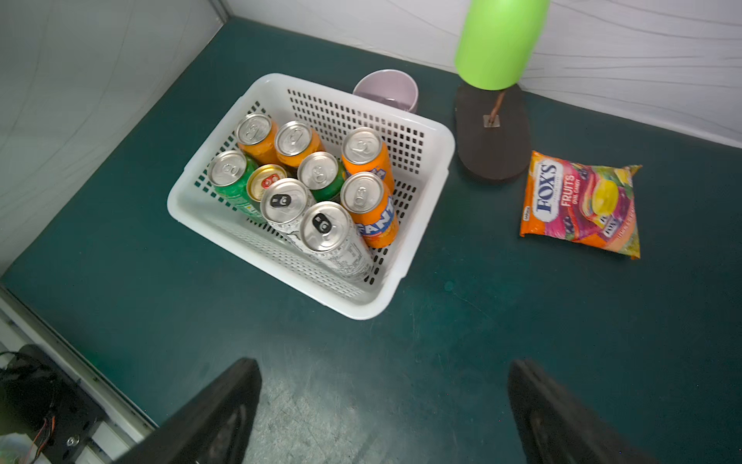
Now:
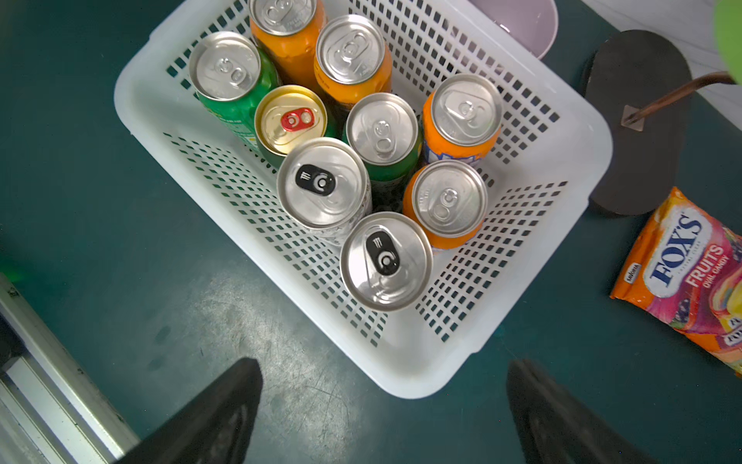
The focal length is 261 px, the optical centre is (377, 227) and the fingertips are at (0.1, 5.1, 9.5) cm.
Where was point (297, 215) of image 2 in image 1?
[274, 220]
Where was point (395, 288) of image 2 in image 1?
[331, 238]
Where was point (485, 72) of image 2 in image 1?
[378, 126]
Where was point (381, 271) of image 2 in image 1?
[322, 232]
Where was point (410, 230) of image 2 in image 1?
[335, 208]
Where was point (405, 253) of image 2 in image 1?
[334, 220]
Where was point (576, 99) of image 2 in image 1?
[426, 121]
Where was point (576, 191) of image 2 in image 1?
[441, 167]
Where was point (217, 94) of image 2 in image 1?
[224, 183]
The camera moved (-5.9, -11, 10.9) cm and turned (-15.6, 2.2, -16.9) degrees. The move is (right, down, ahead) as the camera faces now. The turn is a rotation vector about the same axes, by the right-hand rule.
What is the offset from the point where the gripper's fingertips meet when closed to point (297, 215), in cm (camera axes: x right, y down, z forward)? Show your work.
Same point in image 1: (274, 220)
Lens distortion: small
Without the rotation = (274, 220) rotated by (15.6, -2.2, 16.9) degrees = (273, 112)
Disparity in y = 112 - 215 = -103 px
Pixels from centre = 112 - 227 = -115 px
Depth = (focal length · move down - pixels from centre · move ahead) / disparity = (261 · (-11) - (-115) · 10.9) / (-103) = (-2871 - (-1253.5)) / (-103) = -1617.5 / (-103) = 15.7 cm
Right of the camera = (x - centre x) · depth / focal length = (297 - 377) · 15.7 / 261 = -4.8 cm
Down from the camera = (y - centre y) · depth / focal length = (215 - 227) · 15.7 / 261 = -0.7 cm
Offset = (right, down, depth) - fingertips = (-4.8, -0.7, 15.7) - (0.1, 5.1, 9.5) = (-4.9, -5.8, 6.2) cm
Between the fingers? no
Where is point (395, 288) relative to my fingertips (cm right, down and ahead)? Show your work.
Same point in image 1: (331, 238)
Lens distortion: small
Without the rotation = (331, 238) rotated by (15.6, -2.2, 16.9) degrees = (328, 150)
Disparity in y = 150 - 288 = -138 px
Pixels from centre = 150 - 227 = -77 px
Depth = (focal length · move down - pixels from centre · move ahead) / disparity = (261 · (-11) - (-77) · 10.9) / (-138) = (-2871 - (-839.3)) / (-138) = -2031.7 / (-138) = 14.7 cm
Right of the camera ≈ 1.0 cm
Down from the camera ≈ 3.2 cm
Offset = (right, down, depth) - fingertips = (1.0, 3.2, 14.7) - (0.1, 5.1, 9.5) = (0.9, -1.9, 5.2) cm
Between the fingers? no
